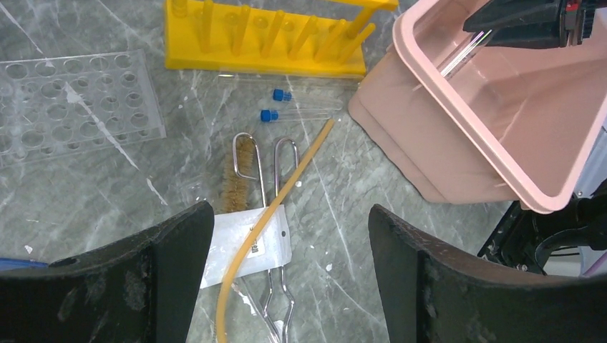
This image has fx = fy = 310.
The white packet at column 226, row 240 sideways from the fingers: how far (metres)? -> 0.062 m to the left.
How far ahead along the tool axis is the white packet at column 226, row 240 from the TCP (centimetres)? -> 4.5 cm.
